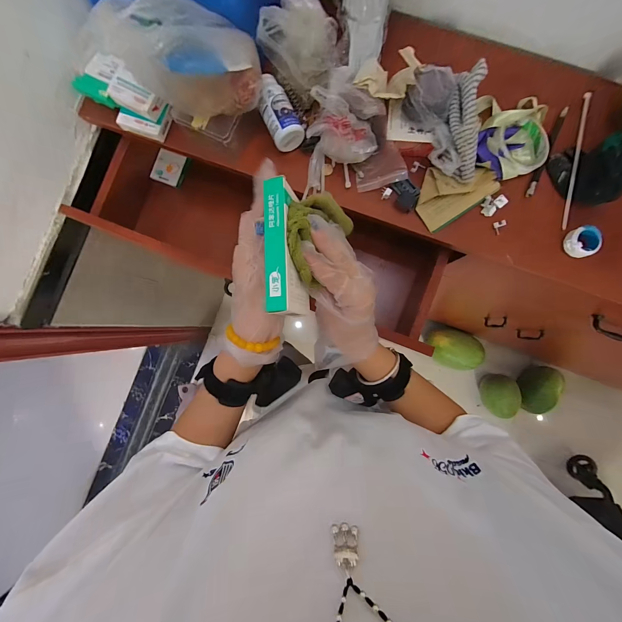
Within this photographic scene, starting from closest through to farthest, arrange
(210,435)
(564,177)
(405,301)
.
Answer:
(210,435) → (564,177) → (405,301)

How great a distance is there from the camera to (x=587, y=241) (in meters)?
0.434

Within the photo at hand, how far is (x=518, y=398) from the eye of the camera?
126.2 centimetres

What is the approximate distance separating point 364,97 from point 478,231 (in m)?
0.278

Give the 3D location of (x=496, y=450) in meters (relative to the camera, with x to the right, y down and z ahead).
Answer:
(0.198, 0.149, 0.299)

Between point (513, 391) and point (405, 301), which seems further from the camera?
point (513, 391)

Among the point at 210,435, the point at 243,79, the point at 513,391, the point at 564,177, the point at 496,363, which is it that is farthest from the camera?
the point at 496,363

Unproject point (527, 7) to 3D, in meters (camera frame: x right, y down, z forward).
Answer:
(0.407, -0.572, 0.528)

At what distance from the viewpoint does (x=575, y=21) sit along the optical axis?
1.569ft

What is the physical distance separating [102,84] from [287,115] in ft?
0.976

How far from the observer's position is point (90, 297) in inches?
25.59

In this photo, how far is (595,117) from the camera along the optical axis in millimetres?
443

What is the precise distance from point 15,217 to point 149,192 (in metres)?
0.235

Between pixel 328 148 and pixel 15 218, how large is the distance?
1.773 ft

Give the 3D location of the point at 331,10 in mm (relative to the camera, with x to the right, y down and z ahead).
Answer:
(31, -461, 429)

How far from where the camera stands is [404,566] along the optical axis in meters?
0.172

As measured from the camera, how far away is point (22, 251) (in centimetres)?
50.1

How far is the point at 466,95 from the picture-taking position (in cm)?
38.6

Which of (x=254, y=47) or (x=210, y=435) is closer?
(x=210, y=435)

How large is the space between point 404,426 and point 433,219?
1.078 feet

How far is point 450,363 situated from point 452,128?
1.075 m

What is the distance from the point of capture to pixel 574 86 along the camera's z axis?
1.483ft

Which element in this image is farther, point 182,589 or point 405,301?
point 405,301
